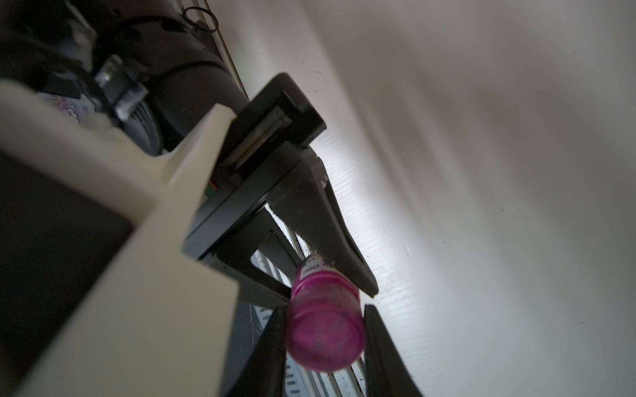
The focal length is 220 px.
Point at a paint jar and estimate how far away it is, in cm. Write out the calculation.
Pixel: (325, 323)
Opposite edges: (288, 309), (362, 317)
Size in pixels = sqrt((362 - 288)^2 + (317 - 309)^2) = 74 px
Actual size: about 2.8 cm
Depth = focal length * actual size / size in pixels = 220 * 2.8 / 74 = 8.3 cm
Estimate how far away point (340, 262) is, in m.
0.105
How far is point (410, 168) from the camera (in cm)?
22.0
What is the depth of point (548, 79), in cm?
17.3
